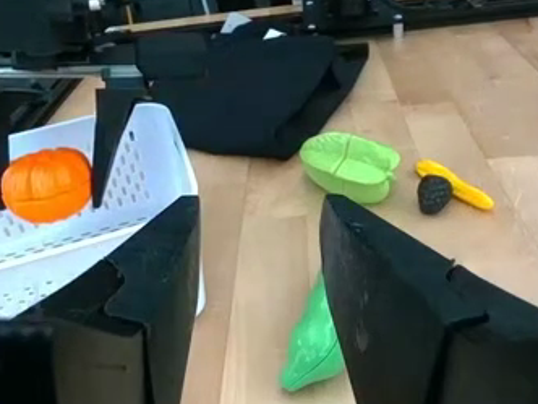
Distance from the claw tips to the black cloth @ <263, 103> is estimated at 403 mm.
